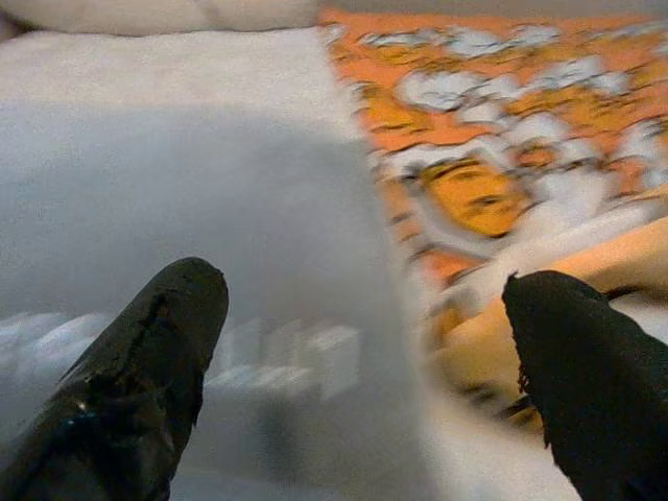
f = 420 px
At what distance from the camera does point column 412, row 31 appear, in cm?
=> 92.5 centimeters
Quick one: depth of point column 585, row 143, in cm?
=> 49.2 centimeters
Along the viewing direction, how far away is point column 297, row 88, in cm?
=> 69.0 centimeters
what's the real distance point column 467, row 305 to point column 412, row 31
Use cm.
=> 87.4 centimeters
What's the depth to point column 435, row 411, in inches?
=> 9.5 inches
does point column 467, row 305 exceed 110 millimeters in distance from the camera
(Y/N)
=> Y
